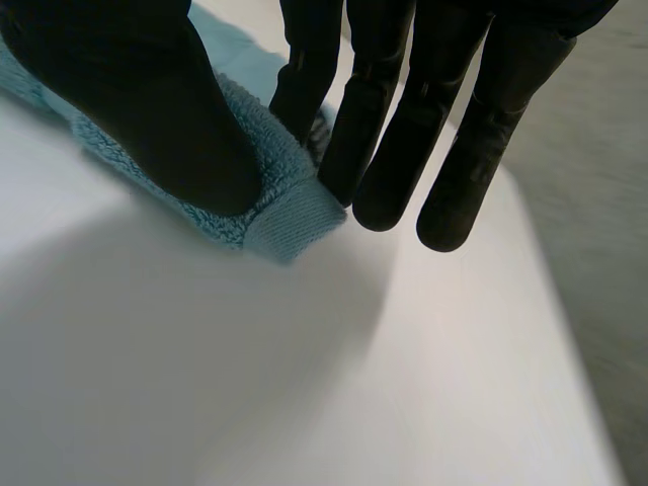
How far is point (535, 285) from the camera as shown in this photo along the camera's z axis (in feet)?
1.08

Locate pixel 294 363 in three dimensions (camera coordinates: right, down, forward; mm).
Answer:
(-9, 40, 130)

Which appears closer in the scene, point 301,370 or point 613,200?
point 301,370

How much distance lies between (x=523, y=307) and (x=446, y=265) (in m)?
0.09

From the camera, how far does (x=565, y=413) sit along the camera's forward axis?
0.728 ft

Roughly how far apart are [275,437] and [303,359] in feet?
0.09

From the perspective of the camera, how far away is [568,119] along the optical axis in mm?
554

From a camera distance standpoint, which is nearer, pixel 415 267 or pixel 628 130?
pixel 415 267

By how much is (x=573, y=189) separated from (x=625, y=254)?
0.14m

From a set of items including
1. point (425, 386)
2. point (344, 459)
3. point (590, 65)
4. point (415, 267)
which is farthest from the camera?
point (590, 65)

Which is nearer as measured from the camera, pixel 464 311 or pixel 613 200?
pixel 464 311

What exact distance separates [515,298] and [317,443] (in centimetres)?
21.8

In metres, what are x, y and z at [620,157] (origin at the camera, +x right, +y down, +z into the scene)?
(0.422, -0.116, 0.556)

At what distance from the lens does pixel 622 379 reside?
71.4 centimetres

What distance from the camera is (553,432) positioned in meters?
0.20

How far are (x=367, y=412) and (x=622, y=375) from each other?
805mm

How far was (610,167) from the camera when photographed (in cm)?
56.7

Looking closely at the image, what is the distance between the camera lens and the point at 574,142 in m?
0.56

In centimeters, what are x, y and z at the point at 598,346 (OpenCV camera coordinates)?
(49.5, 19.0, 70.2)

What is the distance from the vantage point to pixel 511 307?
10.45 inches

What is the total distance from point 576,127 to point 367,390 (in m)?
0.58

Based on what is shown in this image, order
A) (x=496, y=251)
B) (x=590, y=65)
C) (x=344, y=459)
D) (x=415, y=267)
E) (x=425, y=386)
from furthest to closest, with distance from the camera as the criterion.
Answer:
(x=590, y=65) → (x=496, y=251) → (x=415, y=267) → (x=425, y=386) → (x=344, y=459)

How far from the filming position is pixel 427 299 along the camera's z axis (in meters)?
0.20
